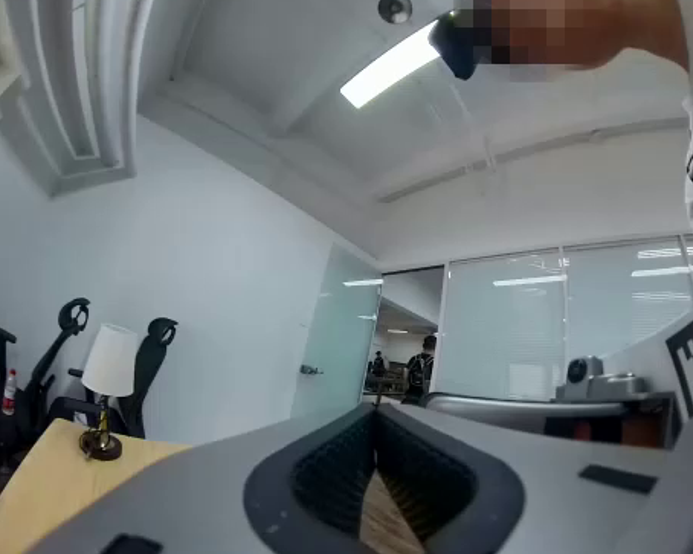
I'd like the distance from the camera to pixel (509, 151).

Around 198 cm.

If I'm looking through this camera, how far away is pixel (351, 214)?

Depth: 290 cm.

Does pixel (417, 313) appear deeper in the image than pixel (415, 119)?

Yes

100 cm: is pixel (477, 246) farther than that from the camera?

Yes

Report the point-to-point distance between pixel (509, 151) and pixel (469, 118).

Around 93 cm, point to point.

